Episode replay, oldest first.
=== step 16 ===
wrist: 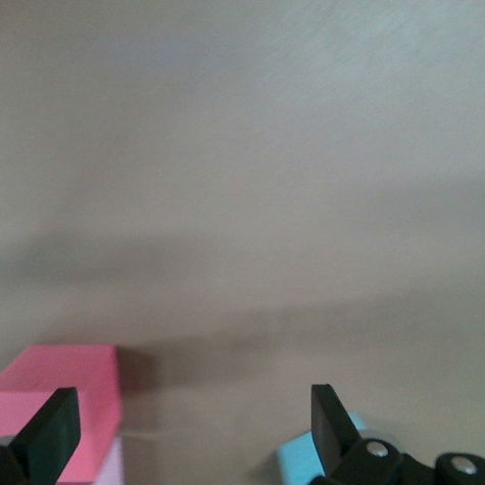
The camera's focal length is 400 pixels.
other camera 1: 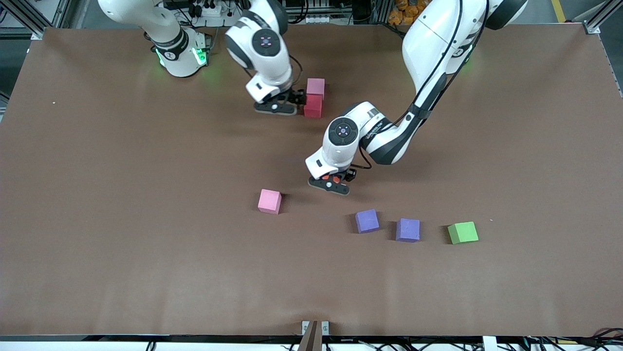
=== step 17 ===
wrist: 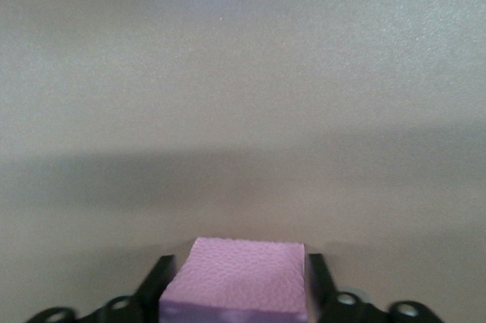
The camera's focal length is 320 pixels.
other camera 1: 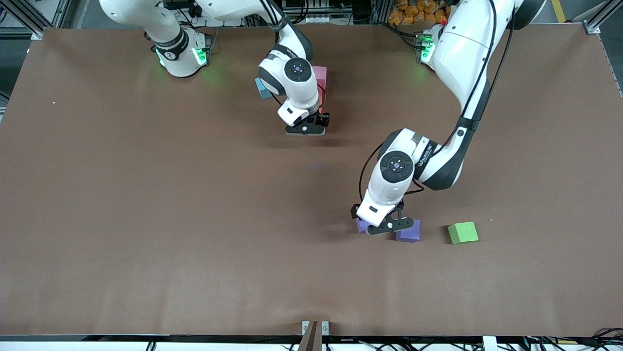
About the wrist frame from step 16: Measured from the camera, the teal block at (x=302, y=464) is 10.9 inches away.
